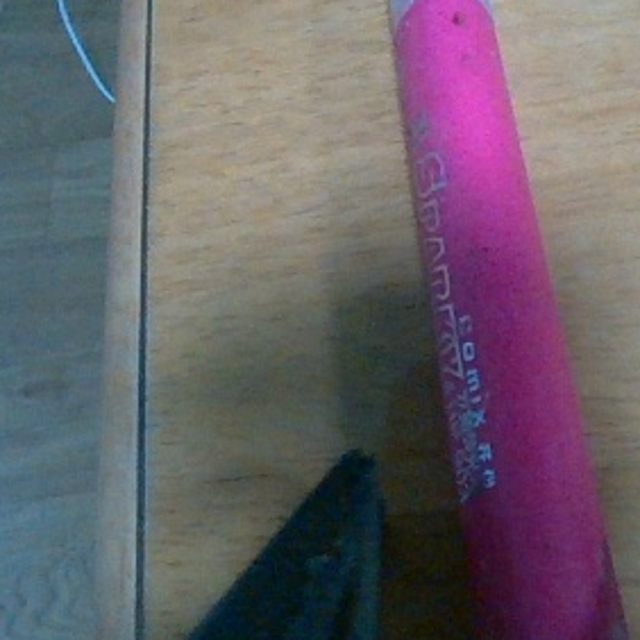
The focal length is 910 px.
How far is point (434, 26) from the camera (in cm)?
13.2
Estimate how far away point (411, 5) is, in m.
0.136
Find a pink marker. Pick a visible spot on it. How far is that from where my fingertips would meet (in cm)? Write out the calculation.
Where the fingertips would meet: at (540, 477), depth ≈ 10.2 cm
Pink marker: at (484, 302), depth ≈ 10.7 cm
Forward = object depth − fingertip depth = 10.7 − 10.2 = 0.5 cm
Right of the fingertips ≈ -0.6 cm
Down from the fingertips ≈ -2.0 cm
Total distance = √(forward² + right² + down²) = √(0.5² + (-0.6)² + (-2.0)²) = 2.1 cm
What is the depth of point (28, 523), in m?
0.655
